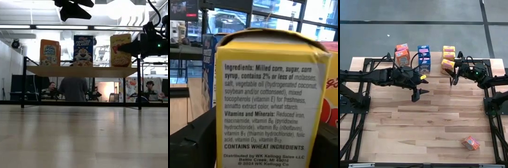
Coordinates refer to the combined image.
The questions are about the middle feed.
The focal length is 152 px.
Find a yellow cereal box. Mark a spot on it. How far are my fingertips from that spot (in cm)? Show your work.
Where the fingertips would meet: at (254, 110), depth ≈ 10.9 cm
Yellow cereal box: at (267, 107), depth ≈ 6.2 cm
Forward = object depth - fingertip depth = 6.2 - 10.9 = -4.7 cm
Right of the fingertips ≈ 0.1 cm
Down from the fingertips ≈ -0.9 cm
Total distance = sqrt(forward^2 + right^2 + down^2) = sqrt((-4.7)^2 + 0.1^2 + (-0.9)^2) = 4.8 cm
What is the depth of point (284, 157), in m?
0.069
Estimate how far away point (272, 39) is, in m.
0.065
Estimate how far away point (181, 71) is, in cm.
307.6
